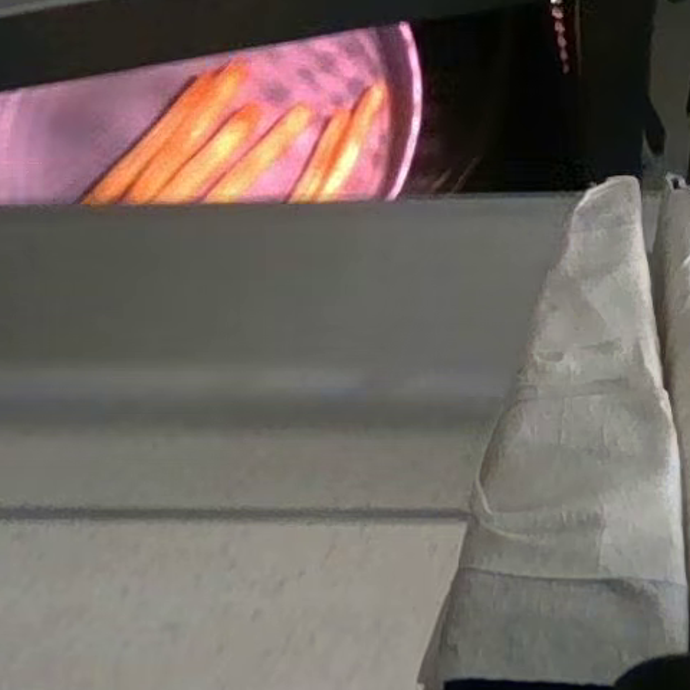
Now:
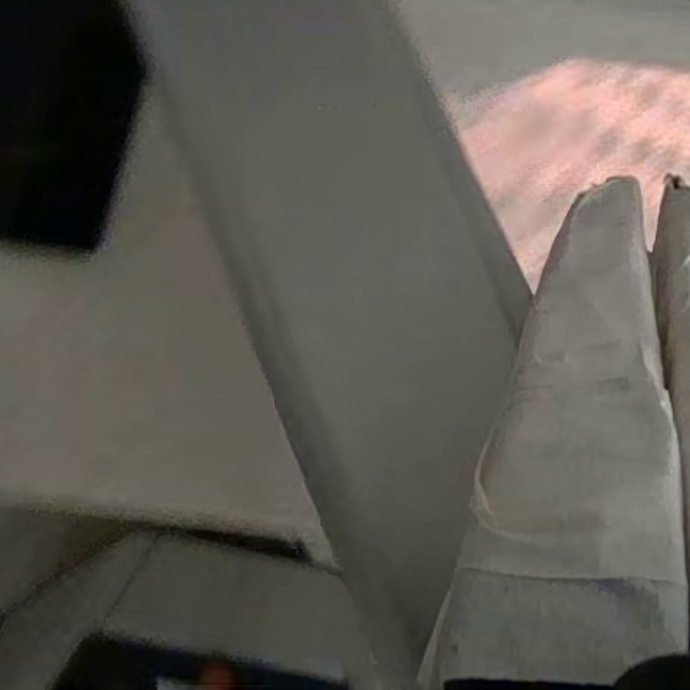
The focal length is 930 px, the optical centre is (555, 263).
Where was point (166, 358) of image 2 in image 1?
out of view
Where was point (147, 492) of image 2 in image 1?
out of view
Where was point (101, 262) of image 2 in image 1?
out of view
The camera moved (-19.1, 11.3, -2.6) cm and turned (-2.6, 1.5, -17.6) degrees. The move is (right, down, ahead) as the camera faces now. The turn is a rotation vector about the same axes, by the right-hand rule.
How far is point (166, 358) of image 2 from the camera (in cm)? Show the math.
Match in image 1: out of view, so can't triangulate
Depth ~ 38.6 cm
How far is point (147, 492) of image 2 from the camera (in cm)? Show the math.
Match in image 1: out of view, so can't triangulate
Depth ~ 36.9 cm
